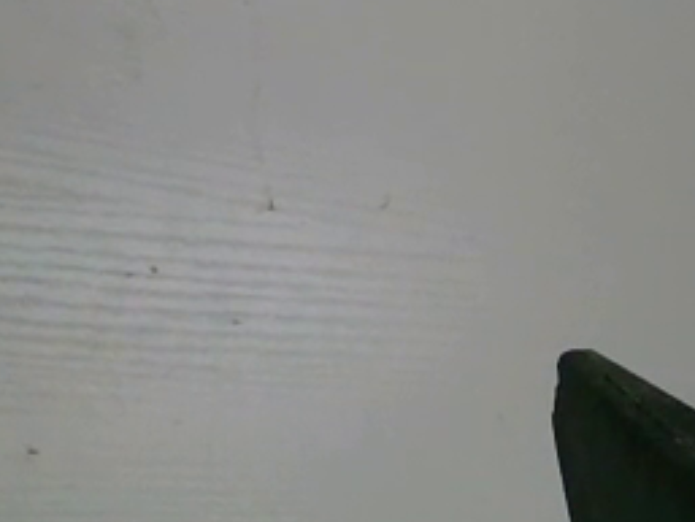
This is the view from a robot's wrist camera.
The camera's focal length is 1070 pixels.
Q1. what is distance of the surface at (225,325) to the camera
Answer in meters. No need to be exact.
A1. 0.31 meters

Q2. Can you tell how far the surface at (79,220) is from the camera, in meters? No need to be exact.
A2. 0.30 meters

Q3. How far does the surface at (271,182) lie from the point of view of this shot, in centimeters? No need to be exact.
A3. 32 centimeters

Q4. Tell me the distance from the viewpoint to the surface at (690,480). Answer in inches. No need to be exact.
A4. 4 inches

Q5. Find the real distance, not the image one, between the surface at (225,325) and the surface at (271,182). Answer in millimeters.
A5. 46 millimeters

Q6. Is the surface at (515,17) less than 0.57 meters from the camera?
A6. Yep

